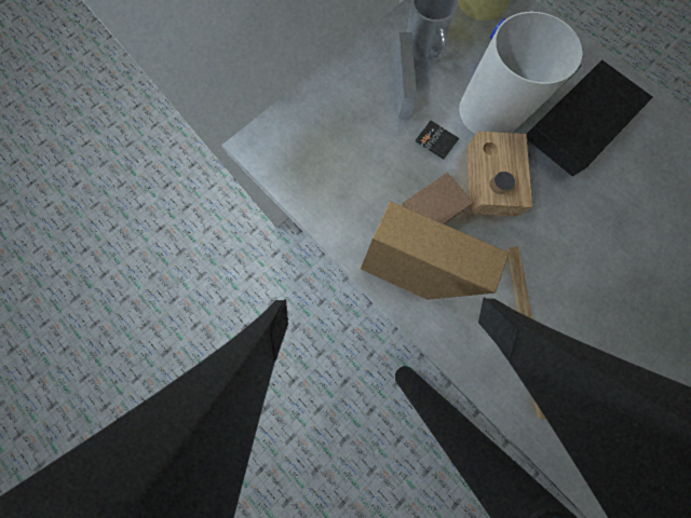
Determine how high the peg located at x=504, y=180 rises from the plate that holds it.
1.3 centimeters
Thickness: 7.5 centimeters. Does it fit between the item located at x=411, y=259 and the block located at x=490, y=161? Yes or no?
yes
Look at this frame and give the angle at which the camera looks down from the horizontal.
79 deg
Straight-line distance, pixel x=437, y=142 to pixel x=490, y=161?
8.9 centimeters
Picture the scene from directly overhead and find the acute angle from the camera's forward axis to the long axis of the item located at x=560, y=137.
45 deg
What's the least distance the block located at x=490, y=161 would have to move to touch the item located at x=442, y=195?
0.7 centimeters
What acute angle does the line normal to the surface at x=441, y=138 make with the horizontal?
90 deg
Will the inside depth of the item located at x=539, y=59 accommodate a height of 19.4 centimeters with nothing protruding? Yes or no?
no
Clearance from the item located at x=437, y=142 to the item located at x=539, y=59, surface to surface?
3.0 centimeters
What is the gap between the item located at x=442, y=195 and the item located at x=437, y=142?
3.9 centimeters
